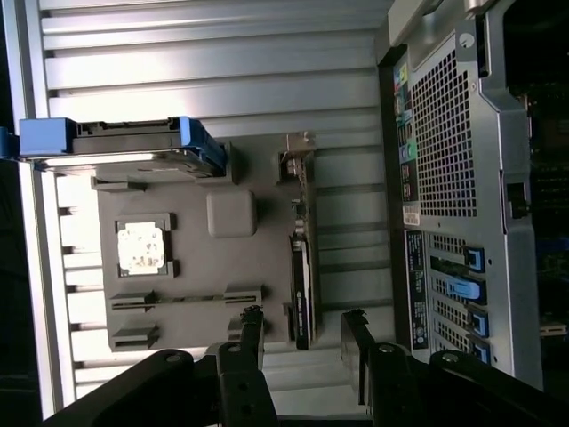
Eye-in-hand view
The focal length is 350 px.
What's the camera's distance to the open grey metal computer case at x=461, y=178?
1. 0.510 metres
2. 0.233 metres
2.
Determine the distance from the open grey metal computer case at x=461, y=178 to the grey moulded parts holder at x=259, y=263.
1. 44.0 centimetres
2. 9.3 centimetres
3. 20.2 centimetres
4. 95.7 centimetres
3.
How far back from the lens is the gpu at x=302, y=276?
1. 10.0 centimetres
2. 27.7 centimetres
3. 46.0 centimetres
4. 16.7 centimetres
2.
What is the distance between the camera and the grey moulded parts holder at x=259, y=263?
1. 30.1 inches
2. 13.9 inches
2.
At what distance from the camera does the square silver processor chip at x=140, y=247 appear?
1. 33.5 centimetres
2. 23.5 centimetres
1.
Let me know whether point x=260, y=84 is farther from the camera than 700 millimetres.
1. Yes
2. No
2.
